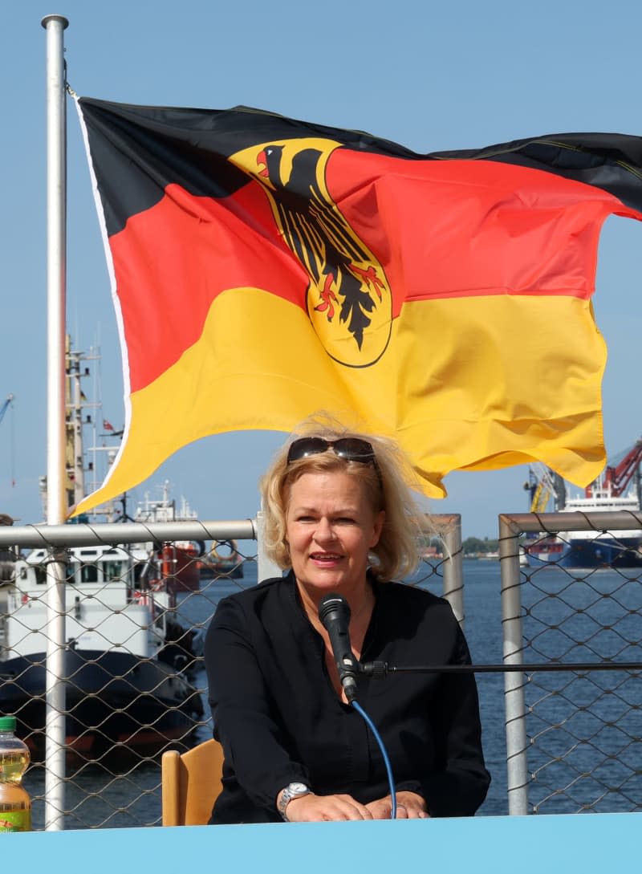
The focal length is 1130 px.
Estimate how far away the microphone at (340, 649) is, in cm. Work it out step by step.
Edge pixels: (333, 594), (349, 704)
Physical size parallel to the image plane ≈ 20.7 cm
Size in pixels = √((349 - 333)² + (704 - 594)²) = 111 px
Distance from the camera = focal length · physical size / size in pixels = 1130 · 20.7 / 111 = 210.7 cm
